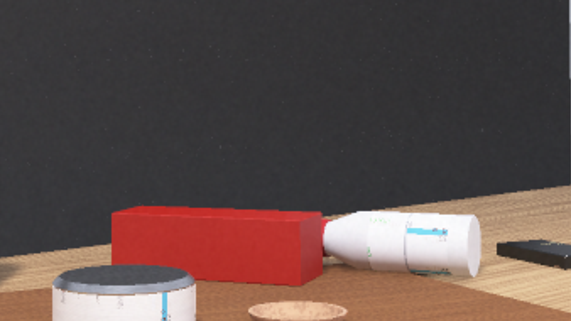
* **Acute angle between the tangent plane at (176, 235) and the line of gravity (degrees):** 0
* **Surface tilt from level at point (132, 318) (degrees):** 90
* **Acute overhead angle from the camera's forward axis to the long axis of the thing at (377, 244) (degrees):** 69
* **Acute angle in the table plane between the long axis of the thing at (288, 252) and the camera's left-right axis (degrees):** 18
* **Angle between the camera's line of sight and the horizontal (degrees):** 4
